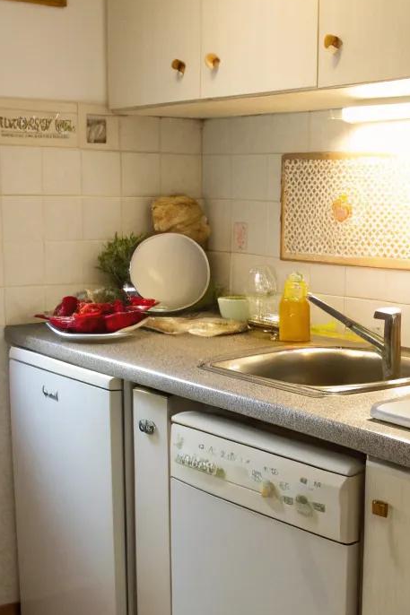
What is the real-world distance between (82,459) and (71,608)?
17.4 inches

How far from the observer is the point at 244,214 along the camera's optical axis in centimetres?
304

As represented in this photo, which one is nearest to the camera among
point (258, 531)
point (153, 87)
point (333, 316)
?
point (258, 531)

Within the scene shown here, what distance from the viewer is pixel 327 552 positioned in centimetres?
174

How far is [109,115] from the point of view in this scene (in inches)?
120

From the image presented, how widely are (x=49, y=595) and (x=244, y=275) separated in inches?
43.6

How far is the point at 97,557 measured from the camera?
8.10 ft

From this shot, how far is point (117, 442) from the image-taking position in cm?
236

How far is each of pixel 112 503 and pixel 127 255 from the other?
907 mm

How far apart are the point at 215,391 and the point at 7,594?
1.36 metres

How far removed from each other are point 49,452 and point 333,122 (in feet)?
3.87

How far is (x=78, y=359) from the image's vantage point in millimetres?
2497

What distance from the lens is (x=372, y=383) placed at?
209 centimetres

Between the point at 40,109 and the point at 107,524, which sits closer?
the point at 107,524

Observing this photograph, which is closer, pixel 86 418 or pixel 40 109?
pixel 86 418

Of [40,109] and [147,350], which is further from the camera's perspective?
[40,109]

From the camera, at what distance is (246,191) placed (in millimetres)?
3029

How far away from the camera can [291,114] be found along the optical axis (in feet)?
9.25

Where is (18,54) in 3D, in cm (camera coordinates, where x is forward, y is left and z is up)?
(289, 53, 72)

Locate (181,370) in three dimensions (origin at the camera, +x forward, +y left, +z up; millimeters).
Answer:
(2198, 51, -143)

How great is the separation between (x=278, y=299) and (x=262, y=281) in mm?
78

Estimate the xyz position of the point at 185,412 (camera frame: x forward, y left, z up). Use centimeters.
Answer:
(213, 4, -23)

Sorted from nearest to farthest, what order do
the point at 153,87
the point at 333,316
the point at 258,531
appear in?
1. the point at 258,531
2. the point at 333,316
3. the point at 153,87
